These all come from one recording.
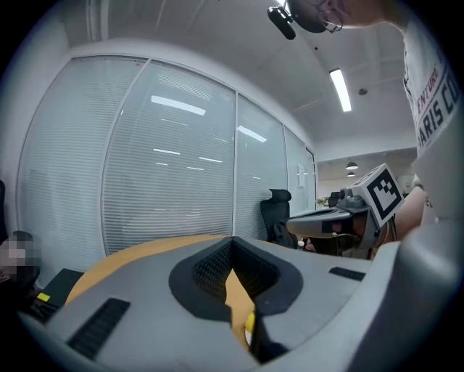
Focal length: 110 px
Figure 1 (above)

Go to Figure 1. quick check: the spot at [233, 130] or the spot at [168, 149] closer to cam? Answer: the spot at [168, 149]
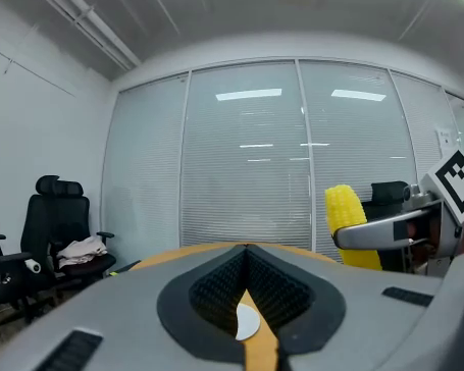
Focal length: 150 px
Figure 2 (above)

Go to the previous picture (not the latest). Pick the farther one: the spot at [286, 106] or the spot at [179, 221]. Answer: the spot at [286, 106]
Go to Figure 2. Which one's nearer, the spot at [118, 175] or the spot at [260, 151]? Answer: the spot at [260, 151]
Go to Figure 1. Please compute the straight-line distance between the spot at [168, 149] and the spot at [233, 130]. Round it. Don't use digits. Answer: seventy centimetres
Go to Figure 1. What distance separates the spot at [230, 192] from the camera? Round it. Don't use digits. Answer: one hundred five centimetres
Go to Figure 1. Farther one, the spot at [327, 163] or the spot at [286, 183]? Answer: the spot at [327, 163]
